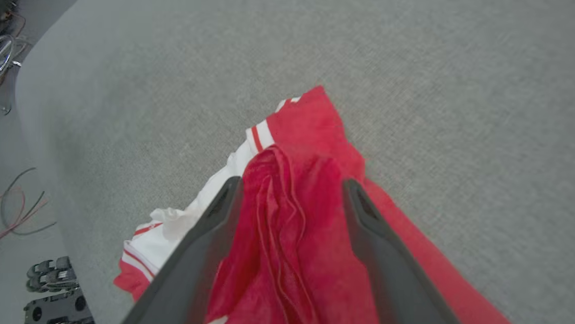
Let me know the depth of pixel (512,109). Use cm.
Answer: 15.0 cm
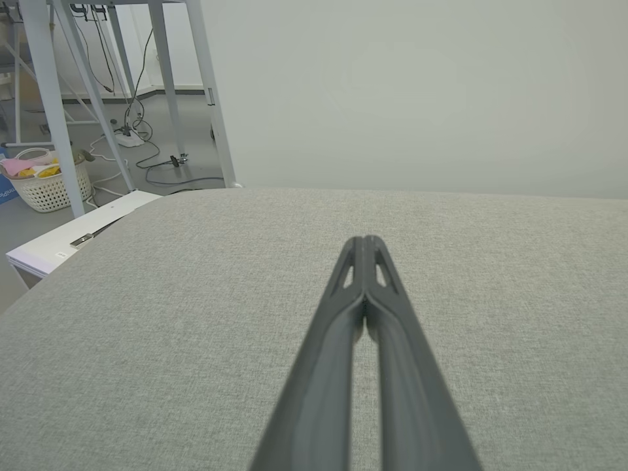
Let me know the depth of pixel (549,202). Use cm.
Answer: 40.0 cm
